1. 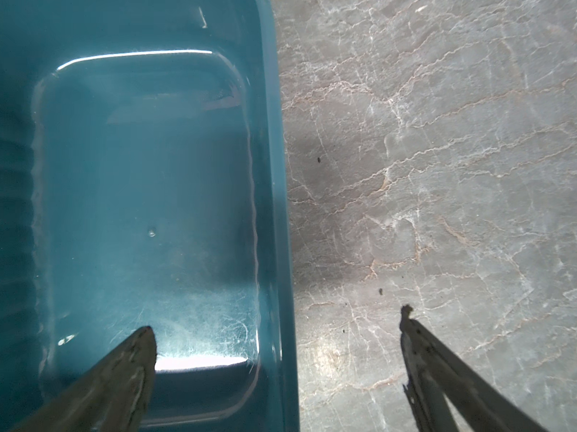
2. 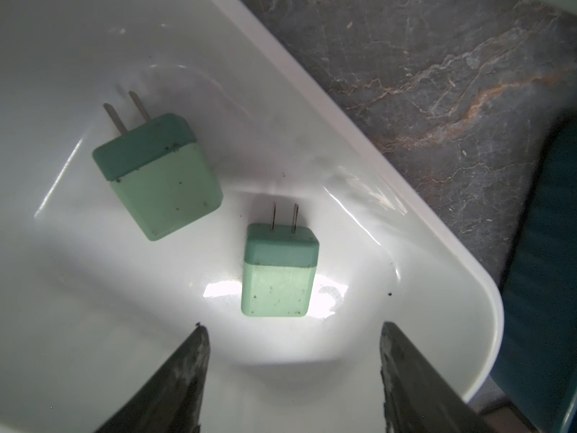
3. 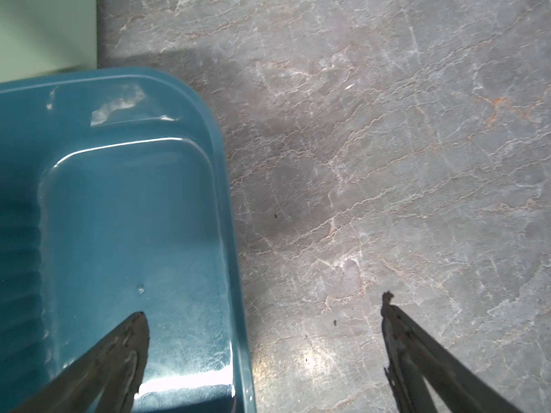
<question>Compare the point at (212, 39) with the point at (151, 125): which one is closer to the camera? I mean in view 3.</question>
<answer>The point at (151, 125).</answer>
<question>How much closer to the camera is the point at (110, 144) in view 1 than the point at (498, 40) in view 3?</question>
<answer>2.6 inches.</answer>
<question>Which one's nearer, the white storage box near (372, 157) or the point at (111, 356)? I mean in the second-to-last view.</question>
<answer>The white storage box near (372, 157).</answer>
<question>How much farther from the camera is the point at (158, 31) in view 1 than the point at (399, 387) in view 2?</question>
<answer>2.3 inches.</answer>
